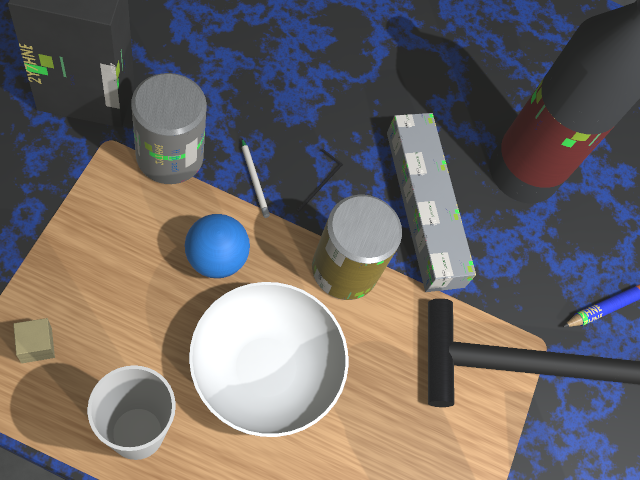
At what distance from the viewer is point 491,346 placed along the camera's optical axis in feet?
2.823

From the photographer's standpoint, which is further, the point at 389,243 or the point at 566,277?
the point at 566,277

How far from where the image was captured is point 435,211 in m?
0.895

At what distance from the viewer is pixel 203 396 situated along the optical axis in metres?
0.770

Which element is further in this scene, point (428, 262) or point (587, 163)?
point (587, 163)

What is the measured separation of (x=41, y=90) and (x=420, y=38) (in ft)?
1.535

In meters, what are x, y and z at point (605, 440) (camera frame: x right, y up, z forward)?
(0.300, -0.211, 0.861)

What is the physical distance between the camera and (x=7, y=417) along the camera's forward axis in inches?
30.51

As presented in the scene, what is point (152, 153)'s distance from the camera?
2.767ft

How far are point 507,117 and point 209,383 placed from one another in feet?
1.628

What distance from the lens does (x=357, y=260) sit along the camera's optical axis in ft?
2.565

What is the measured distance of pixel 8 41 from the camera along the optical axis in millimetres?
946

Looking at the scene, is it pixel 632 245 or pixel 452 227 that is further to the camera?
pixel 632 245

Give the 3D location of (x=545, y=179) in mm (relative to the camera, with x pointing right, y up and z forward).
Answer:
(252, 68, 915)

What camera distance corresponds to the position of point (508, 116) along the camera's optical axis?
101.5 centimetres

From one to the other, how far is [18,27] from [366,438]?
1.721 feet

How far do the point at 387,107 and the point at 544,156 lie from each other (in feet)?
0.681

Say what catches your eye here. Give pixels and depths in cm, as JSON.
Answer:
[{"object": "box", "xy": [77, 56], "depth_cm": 81.3}, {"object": "hex key", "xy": [324, 182], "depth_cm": 93.2}]
